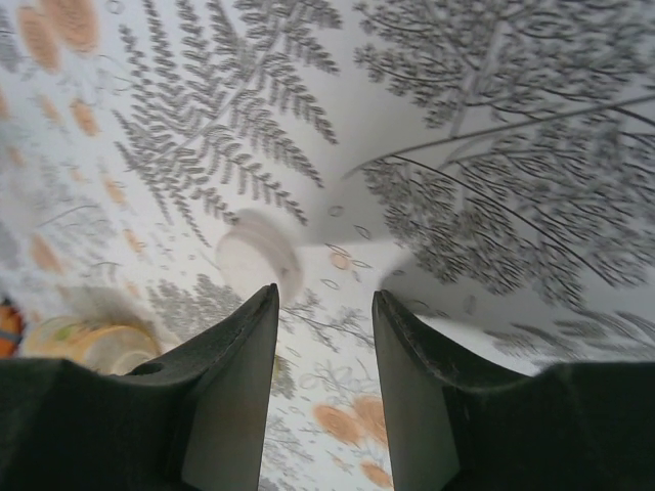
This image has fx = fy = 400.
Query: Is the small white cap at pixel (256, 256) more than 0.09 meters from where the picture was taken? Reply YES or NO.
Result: YES
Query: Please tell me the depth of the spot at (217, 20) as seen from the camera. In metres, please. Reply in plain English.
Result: The camera sees the spot at (217, 20) at a depth of 0.128 meters.
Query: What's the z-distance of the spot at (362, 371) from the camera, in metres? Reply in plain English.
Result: Measured from the camera, the spot at (362, 371) is 0.181 meters away.
